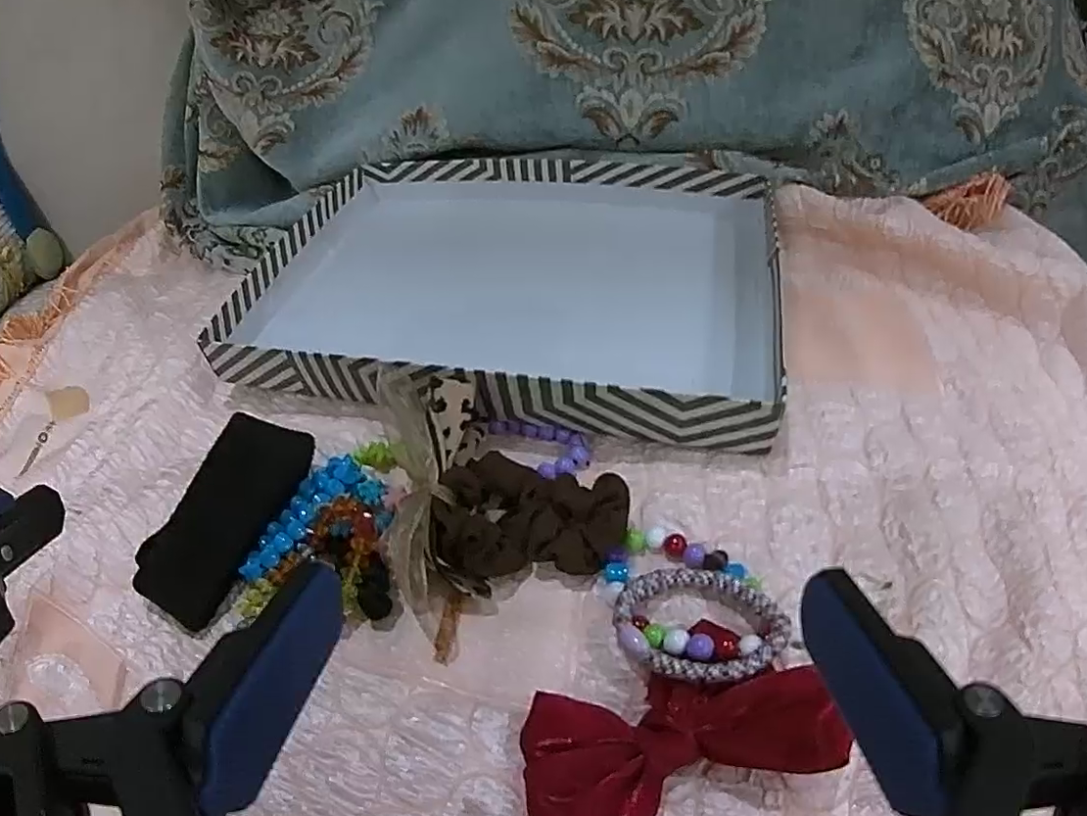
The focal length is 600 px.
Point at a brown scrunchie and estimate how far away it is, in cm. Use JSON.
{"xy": [507, 519], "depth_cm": 24.2}
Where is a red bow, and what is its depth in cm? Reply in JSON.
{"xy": [594, 771], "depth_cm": 15.9}
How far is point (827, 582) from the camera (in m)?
0.100
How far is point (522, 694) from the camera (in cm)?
19.8
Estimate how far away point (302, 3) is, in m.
0.406
